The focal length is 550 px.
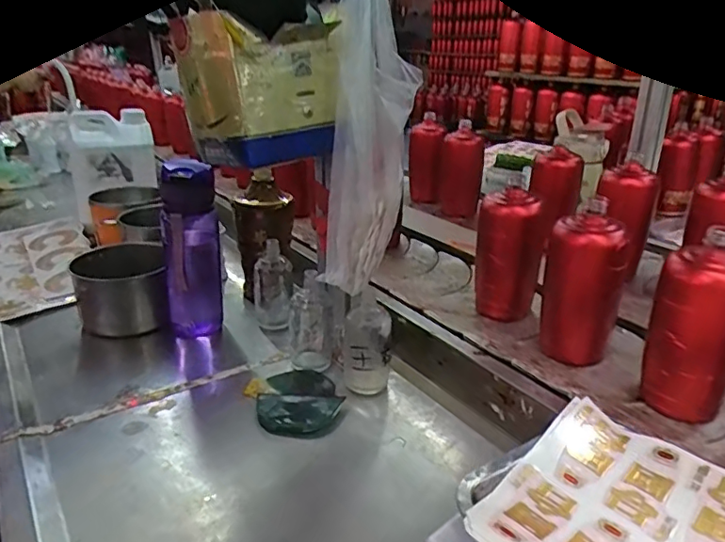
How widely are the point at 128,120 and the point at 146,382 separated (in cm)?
53.6

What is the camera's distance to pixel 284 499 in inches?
21.77

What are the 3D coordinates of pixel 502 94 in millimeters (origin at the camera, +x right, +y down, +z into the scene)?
(453, -572, 1803)

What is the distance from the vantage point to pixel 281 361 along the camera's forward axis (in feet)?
2.210

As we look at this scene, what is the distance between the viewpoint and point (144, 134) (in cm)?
101.9

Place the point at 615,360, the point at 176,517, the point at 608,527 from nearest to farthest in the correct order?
1. the point at 608,527
2. the point at 176,517
3. the point at 615,360

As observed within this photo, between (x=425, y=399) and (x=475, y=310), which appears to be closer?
(x=425, y=399)

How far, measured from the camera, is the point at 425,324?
0.694 meters

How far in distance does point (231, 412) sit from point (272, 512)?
11.0 cm

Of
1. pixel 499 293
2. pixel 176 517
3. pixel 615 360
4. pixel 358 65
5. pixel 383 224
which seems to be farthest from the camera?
pixel 499 293

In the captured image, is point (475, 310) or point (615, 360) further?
point (475, 310)

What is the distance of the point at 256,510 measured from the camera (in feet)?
1.746

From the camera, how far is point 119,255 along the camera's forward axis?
0.774m

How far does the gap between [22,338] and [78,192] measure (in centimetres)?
38.2

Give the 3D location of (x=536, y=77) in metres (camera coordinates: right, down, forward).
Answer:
(0.536, -0.598, 1.721)

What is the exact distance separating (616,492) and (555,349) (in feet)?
0.773

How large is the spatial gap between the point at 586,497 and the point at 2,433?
523 millimetres

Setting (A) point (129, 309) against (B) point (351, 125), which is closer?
(B) point (351, 125)

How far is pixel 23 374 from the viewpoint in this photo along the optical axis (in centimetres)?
63.4

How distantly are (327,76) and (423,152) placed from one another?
669 millimetres

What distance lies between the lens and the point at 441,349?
2.238 ft

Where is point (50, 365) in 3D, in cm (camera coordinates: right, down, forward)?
(-38.5, 11.7, 67.2)

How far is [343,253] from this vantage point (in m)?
0.539
